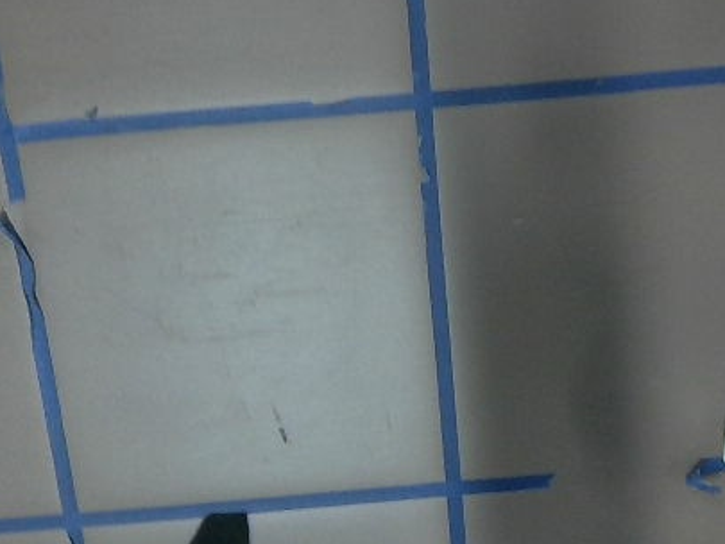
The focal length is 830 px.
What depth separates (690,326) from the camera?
0.495 meters

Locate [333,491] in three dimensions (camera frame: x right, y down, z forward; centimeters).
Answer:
(-1.7, 13.8, 53.4)

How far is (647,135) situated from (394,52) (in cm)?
15.5

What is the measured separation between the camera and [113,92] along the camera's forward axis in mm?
485

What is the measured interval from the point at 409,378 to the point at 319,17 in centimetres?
22.1

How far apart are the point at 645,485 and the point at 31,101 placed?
1.435 ft

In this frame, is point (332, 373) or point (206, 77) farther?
point (332, 373)

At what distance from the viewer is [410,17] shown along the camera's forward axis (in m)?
0.464

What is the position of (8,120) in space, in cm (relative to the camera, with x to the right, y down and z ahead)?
(-20.3, -8.7, 49.3)

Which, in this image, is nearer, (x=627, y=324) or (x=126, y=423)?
(x=627, y=324)

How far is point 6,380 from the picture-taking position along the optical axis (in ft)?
1.736

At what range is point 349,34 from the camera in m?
0.469

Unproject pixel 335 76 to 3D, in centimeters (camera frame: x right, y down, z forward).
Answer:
(-1.5, -11.3, 47.5)

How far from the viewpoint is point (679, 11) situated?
1.489 ft

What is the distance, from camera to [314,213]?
1.621ft

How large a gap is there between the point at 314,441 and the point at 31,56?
0.920 feet

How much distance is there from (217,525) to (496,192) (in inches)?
14.46

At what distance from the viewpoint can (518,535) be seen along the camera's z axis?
20.98 inches

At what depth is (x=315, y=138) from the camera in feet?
1.587

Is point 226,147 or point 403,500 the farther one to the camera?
point 403,500

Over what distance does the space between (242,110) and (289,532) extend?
267 mm
